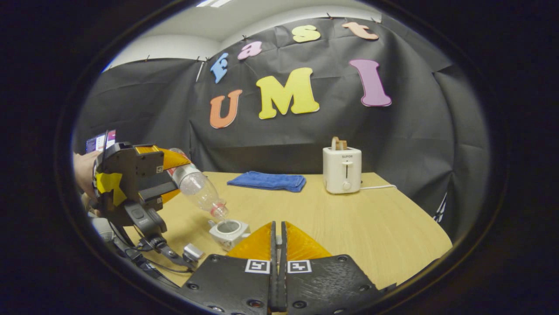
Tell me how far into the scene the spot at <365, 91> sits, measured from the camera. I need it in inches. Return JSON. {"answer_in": 18.3}
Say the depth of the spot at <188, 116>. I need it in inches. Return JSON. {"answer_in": 42.3}
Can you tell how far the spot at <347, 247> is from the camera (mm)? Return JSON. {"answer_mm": 184}
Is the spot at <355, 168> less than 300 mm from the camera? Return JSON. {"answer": false}
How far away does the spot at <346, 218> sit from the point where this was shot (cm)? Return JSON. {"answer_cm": 28.5}
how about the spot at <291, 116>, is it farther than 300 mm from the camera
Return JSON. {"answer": true}
